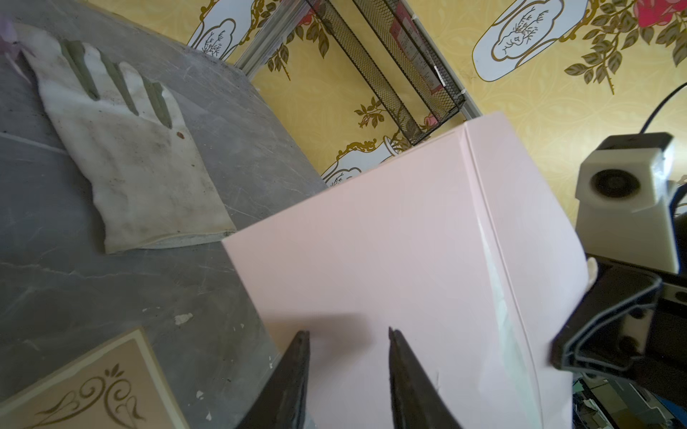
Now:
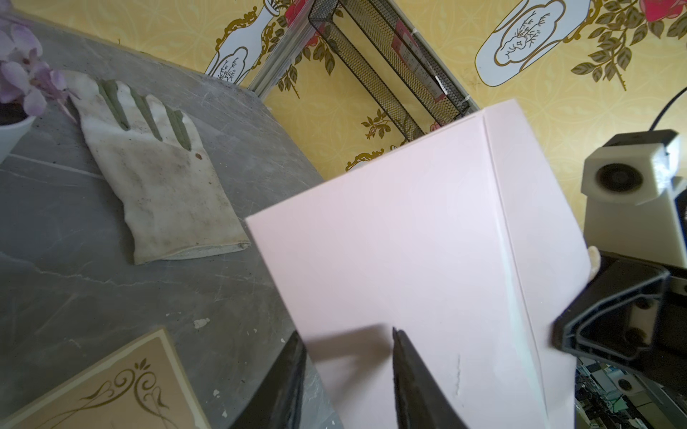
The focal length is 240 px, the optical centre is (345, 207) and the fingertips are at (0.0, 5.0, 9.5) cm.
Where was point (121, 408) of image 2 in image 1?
[88, 421]
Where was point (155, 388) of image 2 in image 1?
[130, 398]
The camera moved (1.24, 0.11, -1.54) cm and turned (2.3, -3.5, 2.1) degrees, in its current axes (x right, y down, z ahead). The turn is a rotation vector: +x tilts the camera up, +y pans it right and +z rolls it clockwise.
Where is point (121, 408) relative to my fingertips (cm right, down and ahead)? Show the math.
Match in image 1: (88, 421)
Lens distortion: small
With the camera's turn undone = (88, 421) rotated by (-2.3, 3.5, -2.1) degrees = (117, 434)
Shift in y = 434 - 408 = 26 px
Pixels from centre = 434 - 207 = 227 px
Depth = (focal length · move down - pixels from centre · move ahead) / shift = (240 · 0.11 - 227 · (-1.54)) / 26 = (26.4 - (-349.58)) / 26 = 375.98 / 26 = 14.5 cm
Right of the camera ≈ -13.6 cm
Down from the camera ≈ 11.4 cm
From the fingertips = (right, down, depth) - fingertips = (-13.6, 11.4, 14.5) - (0.0, 5.0, 9.5) = (-13.6, 6.4, 5.0) cm
Is that point where the fingertips would close? no
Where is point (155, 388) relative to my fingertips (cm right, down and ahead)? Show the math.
Match in image 1: (130, 398)
Lens distortion: small
With the camera's turn undone = (130, 398) rotated by (-2.3, 3.5, -2.1) degrees = (156, 411)
Shift in y = 411 - 388 = 23 px
Pixels from centre = 411 - 207 = 204 px
Depth = (focal length · move down - pixels from centre · move ahead) / shift = (240 · 0.11 - 204 · (-1.54)) / 23 = (26.4 - (-314.16)) / 23 = 340.56 / 23 = 14.8 cm
Right of the camera ≈ -11.7 cm
Down from the camera ≈ 10.5 cm
From the fingertips = (right, down, depth) - fingertips = (-11.7, 10.5, 14.8) - (0.0, 5.0, 9.5) = (-11.7, 5.5, 5.3) cm
Is that point where the fingertips would close? no
